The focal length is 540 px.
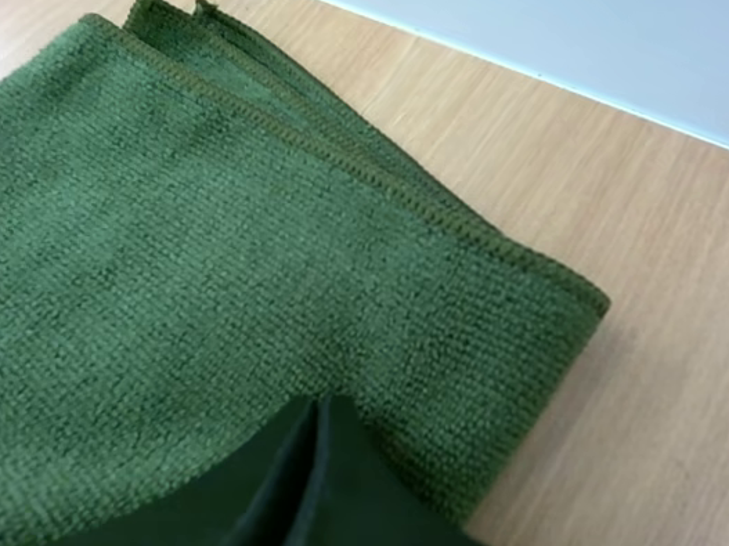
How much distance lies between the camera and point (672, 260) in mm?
133

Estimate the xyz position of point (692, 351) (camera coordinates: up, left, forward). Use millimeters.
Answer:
(-19, -77, 122)

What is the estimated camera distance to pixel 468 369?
11.3cm

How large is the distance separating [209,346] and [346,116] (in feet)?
0.277

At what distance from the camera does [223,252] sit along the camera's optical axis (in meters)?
0.138

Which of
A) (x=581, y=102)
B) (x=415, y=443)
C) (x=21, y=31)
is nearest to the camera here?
(x=415, y=443)

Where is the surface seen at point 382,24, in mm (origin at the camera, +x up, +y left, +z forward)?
(89, -6, 190)

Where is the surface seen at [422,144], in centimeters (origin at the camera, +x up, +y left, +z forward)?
(3.9, -1.8, 16.4)

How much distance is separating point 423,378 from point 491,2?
139 millimetres

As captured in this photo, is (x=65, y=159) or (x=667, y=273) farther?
(x=65, y=159)

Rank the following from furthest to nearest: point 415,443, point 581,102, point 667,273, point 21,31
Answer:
point 21,31 > point 581,102 > point 667,273 > point 415,443

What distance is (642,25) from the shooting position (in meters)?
0.168

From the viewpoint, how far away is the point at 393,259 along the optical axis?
126mm

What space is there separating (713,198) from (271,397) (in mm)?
124

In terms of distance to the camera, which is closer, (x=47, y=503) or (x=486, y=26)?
(x=47, y=503)

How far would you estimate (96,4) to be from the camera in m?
0.226

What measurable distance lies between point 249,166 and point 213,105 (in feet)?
0.082

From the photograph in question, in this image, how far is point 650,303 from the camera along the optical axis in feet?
0.424

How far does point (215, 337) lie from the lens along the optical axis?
0.419ft

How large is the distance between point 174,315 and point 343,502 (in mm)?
79

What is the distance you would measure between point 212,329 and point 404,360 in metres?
0.047

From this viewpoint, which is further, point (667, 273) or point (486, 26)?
point (486, 26)

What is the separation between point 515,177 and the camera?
0.499 ft
